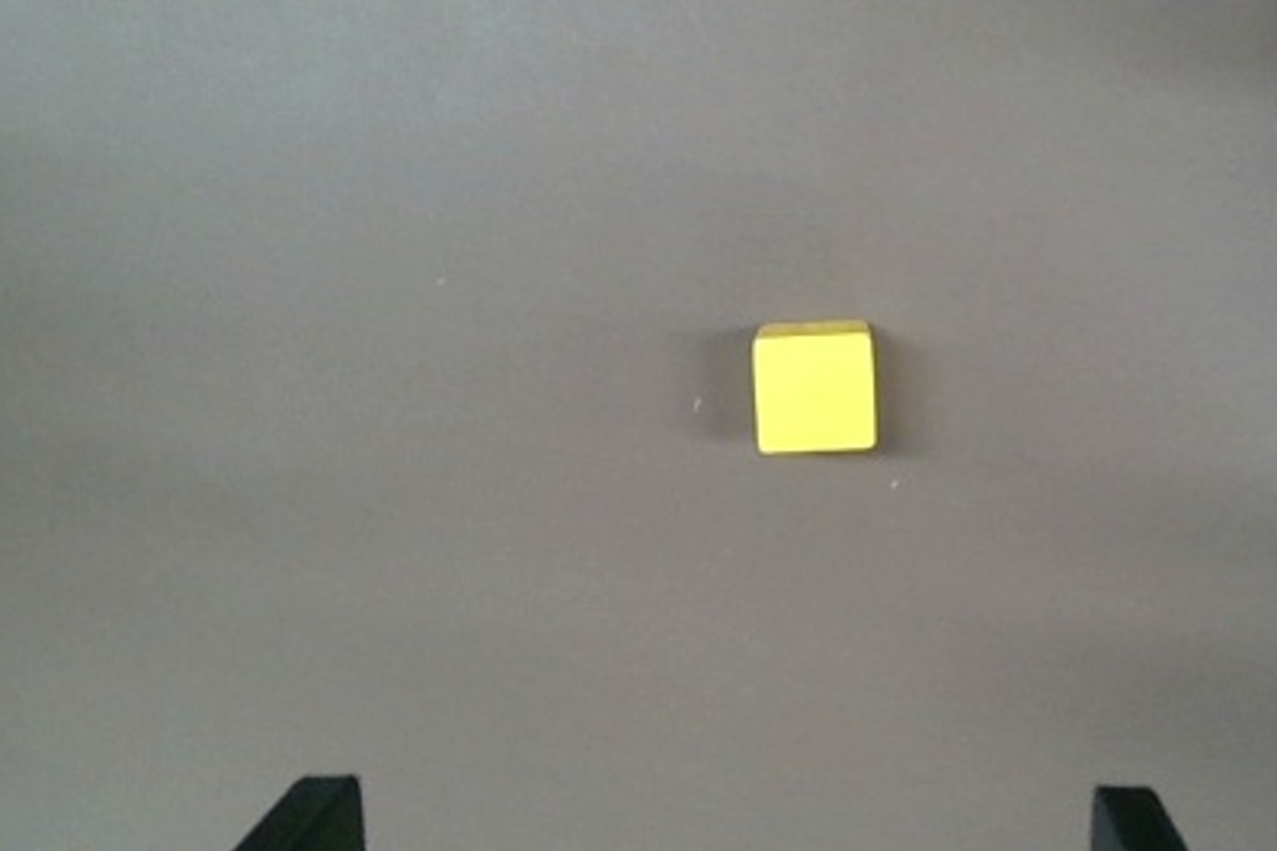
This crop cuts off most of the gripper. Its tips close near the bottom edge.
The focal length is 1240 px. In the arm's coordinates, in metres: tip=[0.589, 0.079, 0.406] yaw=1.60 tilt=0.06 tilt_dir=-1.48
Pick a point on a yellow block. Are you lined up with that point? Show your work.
Yellow block: pixel (817, 369)
Spot straight below the gripper: (839, 405)
Error right in the picture ≈ -0.009 m
Error up in the picture ≈ 0.015 m
Picture right, in the arm's axes = (cos(yaw), sin(yaw)) = (cos(1.60), sin(1.60)) = (-0.029, 1.000)
Picture up, in the arm's axes = (-sin(yaw), cos(yaw)) = (-1.000, -0.029)
Move = error right × picture right + error up × picture up = -0.009 × (-0.029, 1.000) + 0.015 × (-1.000, -0.029) = (-0.015, -0.009) m
Target = tip + move = (0.589, 0.079) + (-0.015, -0.009) = (0.574, 0.070) m
Distance to move = √((-0.015)² + (-0.009)²) = 0.017 m
Lined up (within 0.02 m)? 0.017 < 0.02, so yes
